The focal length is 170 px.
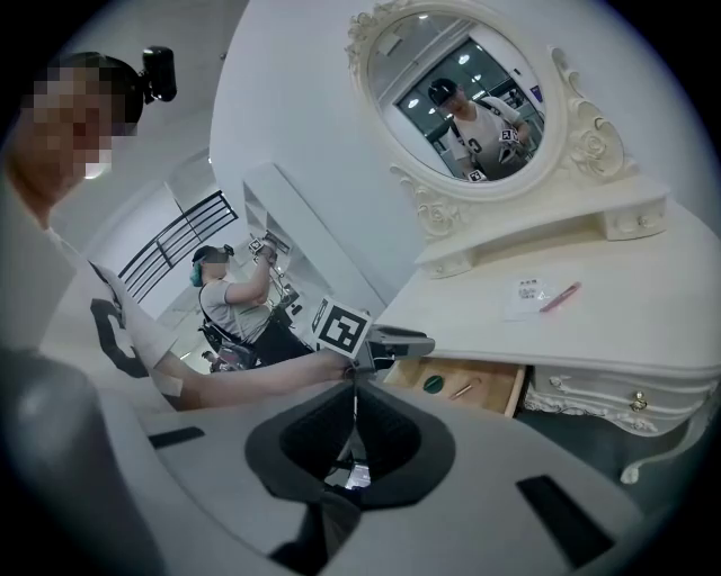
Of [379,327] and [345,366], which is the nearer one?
[345,366]

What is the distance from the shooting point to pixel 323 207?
1.003 metres

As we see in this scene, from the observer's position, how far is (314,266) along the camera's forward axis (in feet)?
3.577

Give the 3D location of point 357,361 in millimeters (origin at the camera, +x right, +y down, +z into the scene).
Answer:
(0, 93, 231)

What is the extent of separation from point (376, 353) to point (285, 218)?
3.593 feet

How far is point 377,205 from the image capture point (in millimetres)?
720

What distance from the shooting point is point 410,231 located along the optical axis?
2.300 feet

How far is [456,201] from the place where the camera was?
1.501 feet

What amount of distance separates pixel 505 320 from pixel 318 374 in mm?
354

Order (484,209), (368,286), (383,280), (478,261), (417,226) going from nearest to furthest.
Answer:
(484,209) < (478,261) < (417,226) < (383,280) < (368,286)

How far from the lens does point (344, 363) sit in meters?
0.250

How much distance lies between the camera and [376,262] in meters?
1.021

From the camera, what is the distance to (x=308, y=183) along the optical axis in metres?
0.932

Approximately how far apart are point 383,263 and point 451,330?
27.21 inches

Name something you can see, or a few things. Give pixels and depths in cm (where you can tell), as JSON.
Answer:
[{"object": "thin rod", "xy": [463, 392], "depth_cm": 33.8}, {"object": "open drawer", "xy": [509, 389]}, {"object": "green disc", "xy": [434, 385], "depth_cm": 40.2}]

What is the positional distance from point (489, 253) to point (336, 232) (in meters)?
0.891

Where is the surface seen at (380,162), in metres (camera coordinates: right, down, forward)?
(0.085, -0.498, 0.538)

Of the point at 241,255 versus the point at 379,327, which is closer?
the point at 379,327
